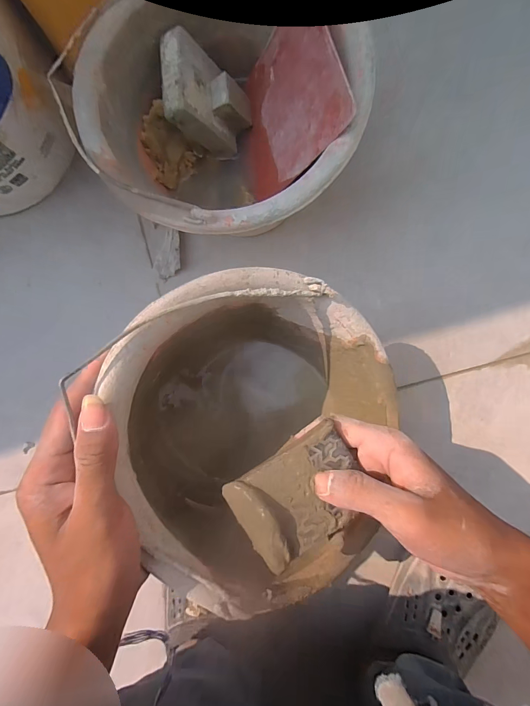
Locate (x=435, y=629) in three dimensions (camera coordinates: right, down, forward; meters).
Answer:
(0.177, 0.287, 0.351)

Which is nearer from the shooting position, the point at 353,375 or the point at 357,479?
the point at 357,479

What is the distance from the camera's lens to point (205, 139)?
14.40 inches

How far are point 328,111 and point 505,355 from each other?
34.0 centimetres

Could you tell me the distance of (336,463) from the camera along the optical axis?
231mm

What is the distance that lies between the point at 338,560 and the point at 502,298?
356 millimetres

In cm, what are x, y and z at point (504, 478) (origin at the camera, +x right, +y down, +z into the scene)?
(28.7, 15.1, 40.6)

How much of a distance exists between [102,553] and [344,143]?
1.087 ft

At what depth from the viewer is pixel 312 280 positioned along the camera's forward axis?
0.27 meters

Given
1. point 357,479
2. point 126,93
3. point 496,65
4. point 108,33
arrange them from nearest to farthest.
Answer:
point 357,479
point 108,33
point 126,93
point 496,65

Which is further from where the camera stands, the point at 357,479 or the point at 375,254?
the point at 375,254

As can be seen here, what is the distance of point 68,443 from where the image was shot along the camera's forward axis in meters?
0.20

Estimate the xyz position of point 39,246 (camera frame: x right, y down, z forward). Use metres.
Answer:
(-0.322, -0.152, 0.483)

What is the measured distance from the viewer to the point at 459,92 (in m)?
0.41

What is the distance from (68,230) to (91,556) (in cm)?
44.8

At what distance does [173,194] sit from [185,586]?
390mm

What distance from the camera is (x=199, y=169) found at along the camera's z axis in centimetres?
40.5

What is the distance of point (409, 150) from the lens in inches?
16.47

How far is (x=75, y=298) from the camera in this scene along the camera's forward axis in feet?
1.56

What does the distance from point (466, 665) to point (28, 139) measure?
2.508 feet

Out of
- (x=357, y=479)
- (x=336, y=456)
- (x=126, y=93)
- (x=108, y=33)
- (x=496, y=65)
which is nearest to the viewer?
(x=357, y=479)

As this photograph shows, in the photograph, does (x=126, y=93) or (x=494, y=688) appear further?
(x=494, y=688)

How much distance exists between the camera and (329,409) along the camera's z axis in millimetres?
360
